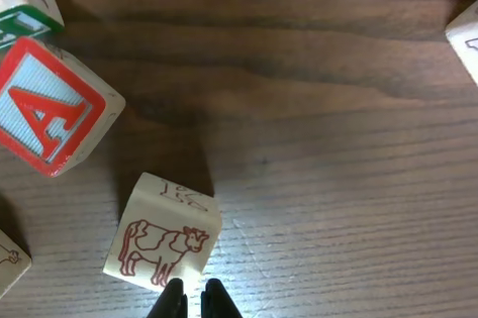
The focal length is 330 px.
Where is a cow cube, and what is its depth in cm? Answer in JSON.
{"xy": [159, 237], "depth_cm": 10.0}
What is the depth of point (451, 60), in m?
0.120
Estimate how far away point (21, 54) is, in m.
0.088
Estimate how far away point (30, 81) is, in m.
0.090
